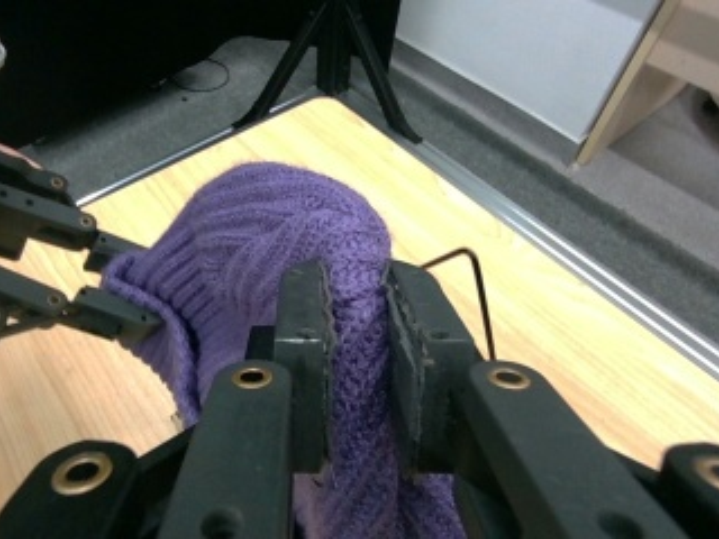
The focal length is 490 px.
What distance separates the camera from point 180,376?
0.646 feet

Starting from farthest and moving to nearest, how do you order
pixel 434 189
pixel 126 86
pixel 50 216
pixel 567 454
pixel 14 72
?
1. pixel 126 86
2. pixel 14 72
3. pixel 434 189
4. pixel 50 216
5. pixel 567 454

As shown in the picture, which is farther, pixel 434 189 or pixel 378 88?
pixel 378 88

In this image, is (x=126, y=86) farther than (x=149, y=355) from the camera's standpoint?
Yes

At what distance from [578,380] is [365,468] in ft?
1.18

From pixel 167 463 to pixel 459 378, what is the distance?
0.142 feet

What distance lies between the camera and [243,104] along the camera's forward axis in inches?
61.80

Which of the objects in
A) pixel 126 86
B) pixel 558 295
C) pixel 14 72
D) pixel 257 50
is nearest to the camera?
pixel 558 295

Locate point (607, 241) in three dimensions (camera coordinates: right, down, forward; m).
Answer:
(0.618, -0.071, 1.288)

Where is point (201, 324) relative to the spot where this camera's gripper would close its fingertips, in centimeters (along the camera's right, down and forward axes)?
(-6.3, 1.6, 8.3)

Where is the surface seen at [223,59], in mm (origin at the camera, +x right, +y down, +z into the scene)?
(-492, -760, 1719)

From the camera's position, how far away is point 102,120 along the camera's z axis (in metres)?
1.48

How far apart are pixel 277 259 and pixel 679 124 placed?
182.7 cm

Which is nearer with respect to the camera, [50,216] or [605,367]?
[50,216]

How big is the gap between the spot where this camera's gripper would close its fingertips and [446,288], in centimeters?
33.8

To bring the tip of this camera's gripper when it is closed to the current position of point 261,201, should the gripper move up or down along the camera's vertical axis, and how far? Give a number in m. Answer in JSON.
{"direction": "up", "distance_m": 0.027}

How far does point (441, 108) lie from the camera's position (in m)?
1.58

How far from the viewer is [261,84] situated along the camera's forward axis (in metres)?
1.64

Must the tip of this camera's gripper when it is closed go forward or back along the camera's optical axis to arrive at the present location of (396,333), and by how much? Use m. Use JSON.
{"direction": "back", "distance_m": 0.022}

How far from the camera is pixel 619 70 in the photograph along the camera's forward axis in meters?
1.24

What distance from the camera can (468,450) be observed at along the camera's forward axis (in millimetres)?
71

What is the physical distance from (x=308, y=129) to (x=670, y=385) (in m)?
0.42

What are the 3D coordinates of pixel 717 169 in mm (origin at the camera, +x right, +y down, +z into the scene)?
(1004, -283, 1474)

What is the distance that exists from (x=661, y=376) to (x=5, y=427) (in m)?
0.51

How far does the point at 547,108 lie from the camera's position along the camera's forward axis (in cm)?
142.6

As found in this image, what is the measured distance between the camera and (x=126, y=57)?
135.1 centimetres

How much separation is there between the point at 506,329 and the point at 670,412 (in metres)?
0.13
